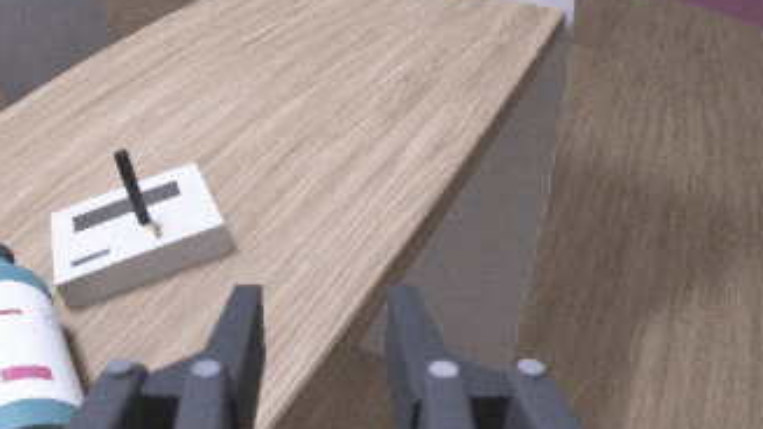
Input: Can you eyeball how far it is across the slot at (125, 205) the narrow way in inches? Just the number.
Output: 0.8
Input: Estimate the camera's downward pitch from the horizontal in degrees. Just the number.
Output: 39
